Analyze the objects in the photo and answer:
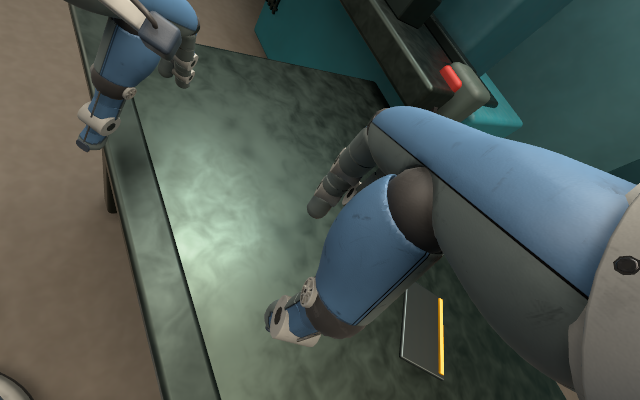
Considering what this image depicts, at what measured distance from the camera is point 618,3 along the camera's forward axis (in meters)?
2.384

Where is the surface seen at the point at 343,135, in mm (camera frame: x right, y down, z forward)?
(83, -227, 974)

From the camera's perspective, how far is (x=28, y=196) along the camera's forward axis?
1103mm

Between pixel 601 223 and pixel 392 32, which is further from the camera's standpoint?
pixel 392 32

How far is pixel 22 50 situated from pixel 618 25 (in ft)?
13.953

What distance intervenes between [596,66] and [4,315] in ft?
13.941

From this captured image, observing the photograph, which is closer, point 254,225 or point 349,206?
point 349,206

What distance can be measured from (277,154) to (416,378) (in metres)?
0.659

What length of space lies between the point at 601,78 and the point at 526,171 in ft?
12.032

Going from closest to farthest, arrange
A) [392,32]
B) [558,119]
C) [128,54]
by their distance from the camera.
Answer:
[128,54], [392,32], [558,119]

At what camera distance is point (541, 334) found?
0.233ft

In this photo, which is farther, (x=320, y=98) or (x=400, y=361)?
(x=320, y=98)

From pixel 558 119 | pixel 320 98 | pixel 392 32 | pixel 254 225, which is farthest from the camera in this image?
pixel 558 119

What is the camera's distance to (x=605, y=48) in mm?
2477

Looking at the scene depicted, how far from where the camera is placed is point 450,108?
3.861 feet

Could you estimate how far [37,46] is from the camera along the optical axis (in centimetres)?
140.0

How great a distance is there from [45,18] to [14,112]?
2.213 ft

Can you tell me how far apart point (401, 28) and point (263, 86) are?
70.8cm

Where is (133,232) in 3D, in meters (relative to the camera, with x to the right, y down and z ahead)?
(-0.303, 0.053, 0.449)

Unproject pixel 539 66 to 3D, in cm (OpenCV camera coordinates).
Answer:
(224.7, -136.6, 283.1)

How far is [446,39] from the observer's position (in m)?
1.362

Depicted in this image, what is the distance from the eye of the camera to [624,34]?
238.4cm

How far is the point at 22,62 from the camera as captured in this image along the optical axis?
1326 mm
